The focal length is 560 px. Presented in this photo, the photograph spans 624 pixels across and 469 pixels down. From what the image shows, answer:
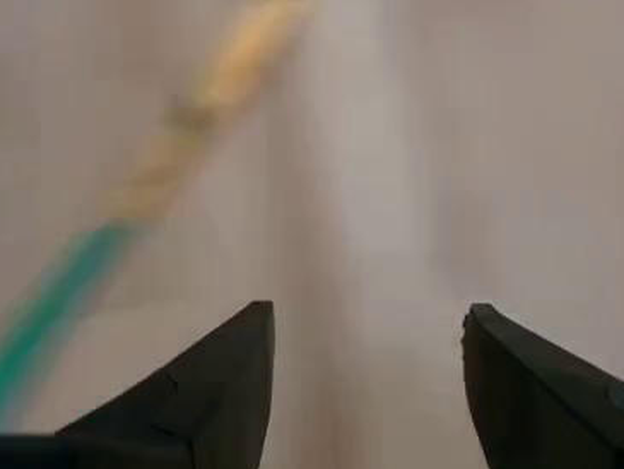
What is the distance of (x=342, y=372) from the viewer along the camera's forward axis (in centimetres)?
17.7

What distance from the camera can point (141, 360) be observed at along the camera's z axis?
185 millimetres

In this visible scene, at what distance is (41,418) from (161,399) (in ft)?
0.477

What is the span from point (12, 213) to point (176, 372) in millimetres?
168

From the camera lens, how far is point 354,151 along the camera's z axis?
0.199 metres

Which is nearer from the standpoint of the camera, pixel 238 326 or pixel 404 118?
pixel 238 326

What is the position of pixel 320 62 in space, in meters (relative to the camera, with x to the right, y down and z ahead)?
(0.003, -0.066, 0.212)

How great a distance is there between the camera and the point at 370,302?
0.598 feet

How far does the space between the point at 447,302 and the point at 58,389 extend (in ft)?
0.436

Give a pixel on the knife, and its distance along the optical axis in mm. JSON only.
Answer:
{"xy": [94, 283], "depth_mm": 195}

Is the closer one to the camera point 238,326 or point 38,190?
point 238,326

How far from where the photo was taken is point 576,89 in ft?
0.645

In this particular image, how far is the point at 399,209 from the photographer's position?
191mm

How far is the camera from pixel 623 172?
0.608 ft

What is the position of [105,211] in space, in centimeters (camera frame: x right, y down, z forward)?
(-7.6, -0.9, 20.3)

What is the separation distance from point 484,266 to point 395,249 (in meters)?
0.030

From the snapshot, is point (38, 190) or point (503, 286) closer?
point (503, 286)

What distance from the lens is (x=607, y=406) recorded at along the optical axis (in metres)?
0.065
